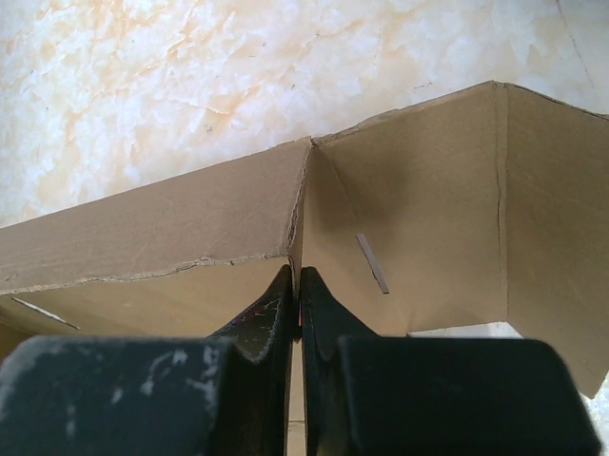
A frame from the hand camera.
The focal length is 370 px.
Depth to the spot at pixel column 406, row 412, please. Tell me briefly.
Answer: Somewhere near 0.030 m.
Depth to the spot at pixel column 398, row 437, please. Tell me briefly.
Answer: Somewhere near 0.029 m.
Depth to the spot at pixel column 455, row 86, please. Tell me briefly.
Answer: Somewhere near 0.265 m.
